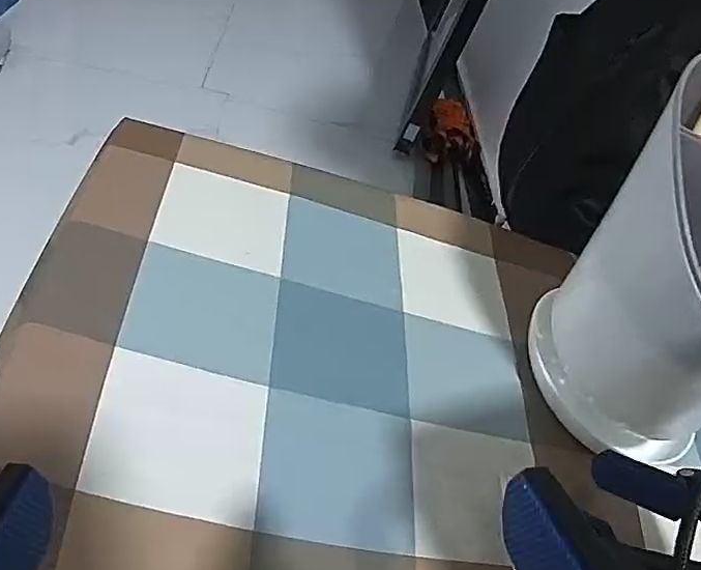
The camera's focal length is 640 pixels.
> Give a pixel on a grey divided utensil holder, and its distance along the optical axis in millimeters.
(649,319), 244 millimeters
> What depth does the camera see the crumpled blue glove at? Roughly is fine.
I can't see the crumpled blue glove here.
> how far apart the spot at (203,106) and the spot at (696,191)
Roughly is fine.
992 millimeters
